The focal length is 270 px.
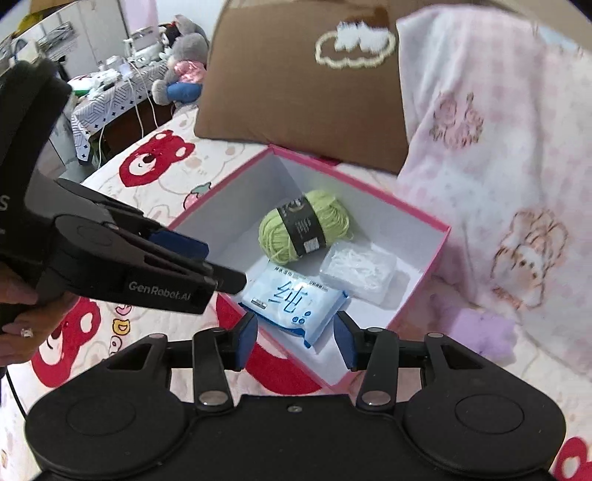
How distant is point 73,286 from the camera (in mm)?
80

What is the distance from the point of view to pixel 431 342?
84 mm

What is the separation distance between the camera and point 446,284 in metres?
0.330

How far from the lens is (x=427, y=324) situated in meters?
0.311

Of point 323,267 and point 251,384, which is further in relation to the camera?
point 323,267

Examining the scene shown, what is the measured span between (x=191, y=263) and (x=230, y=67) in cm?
59.2

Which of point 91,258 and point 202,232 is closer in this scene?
point 91,258

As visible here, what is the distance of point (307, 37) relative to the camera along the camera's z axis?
0.388 metres

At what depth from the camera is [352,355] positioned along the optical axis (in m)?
0.099

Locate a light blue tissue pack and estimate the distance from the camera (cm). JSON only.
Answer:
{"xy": [296, 300], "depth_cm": 34.1}

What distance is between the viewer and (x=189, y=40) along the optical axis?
840 mm

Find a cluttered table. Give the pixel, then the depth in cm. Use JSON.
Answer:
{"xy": [111, 93], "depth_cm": 86.8}

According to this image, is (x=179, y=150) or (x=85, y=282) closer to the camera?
(x=85, y=282)

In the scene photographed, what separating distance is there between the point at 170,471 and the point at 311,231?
1.078ft

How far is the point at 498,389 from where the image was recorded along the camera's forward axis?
0.167 feet

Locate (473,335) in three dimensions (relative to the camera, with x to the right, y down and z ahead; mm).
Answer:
(201, 89, 254)

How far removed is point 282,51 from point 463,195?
16.71 inches

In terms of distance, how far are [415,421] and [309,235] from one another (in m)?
0.312

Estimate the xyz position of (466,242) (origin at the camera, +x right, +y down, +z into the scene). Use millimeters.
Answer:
(200, -16, 278)

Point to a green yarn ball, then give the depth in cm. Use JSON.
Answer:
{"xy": [302, 224], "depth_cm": 35.0}
